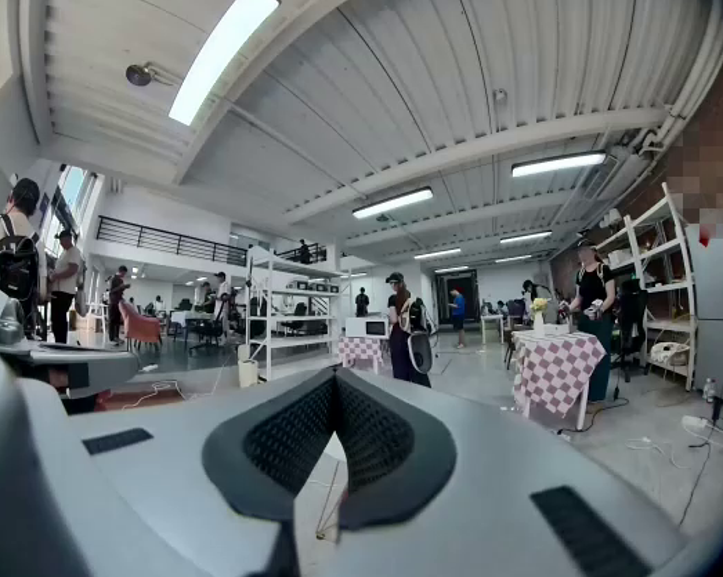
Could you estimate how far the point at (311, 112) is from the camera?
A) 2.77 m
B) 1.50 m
B
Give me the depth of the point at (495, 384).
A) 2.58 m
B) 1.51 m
A
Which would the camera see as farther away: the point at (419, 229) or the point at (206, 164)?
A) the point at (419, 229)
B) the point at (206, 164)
A
